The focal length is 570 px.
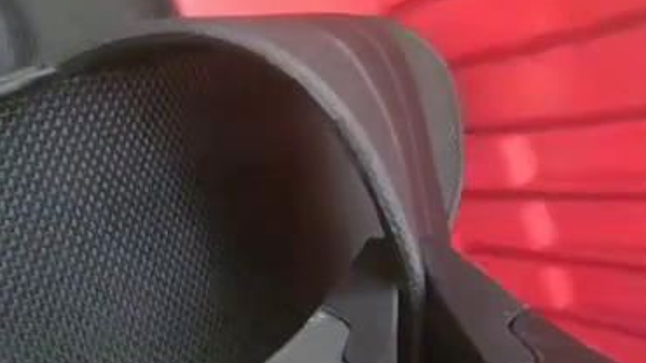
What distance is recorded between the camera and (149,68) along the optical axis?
0.121 meters

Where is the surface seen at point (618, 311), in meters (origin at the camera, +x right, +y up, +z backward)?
(0.128, -0.056, -0.240)

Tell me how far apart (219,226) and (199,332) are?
25 mm

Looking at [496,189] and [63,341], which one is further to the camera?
[496,189]

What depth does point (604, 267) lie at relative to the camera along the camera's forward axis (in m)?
0.237

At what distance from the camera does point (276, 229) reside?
143 millimetres

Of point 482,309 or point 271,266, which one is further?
point 271,266

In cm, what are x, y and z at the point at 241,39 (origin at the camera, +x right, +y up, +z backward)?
(-1.3, 2.3, -9.1)

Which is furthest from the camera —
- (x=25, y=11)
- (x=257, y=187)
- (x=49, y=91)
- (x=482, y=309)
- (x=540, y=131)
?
(x=540, y=131)

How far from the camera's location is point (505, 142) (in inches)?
9.92

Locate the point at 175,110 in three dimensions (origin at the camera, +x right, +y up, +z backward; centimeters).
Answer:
(-3.2, 1.6, -12.6)

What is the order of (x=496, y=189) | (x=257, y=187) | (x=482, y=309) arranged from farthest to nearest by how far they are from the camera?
1. (x=496, y=189)
2. (x=257, y=187)
3. (x=482, y=309)

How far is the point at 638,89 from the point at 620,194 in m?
0.045

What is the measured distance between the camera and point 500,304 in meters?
0.075

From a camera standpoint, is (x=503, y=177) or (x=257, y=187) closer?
(x=257, y=187)

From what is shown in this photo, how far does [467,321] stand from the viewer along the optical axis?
71 millimetres

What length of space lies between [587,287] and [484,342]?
0.211 m

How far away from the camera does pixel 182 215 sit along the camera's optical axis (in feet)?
0.432

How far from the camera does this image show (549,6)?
206 mm

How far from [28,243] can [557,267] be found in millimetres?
221

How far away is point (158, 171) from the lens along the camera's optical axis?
12.6 cm

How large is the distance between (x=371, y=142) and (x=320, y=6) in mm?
203

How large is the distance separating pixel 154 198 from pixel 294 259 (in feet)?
0.123
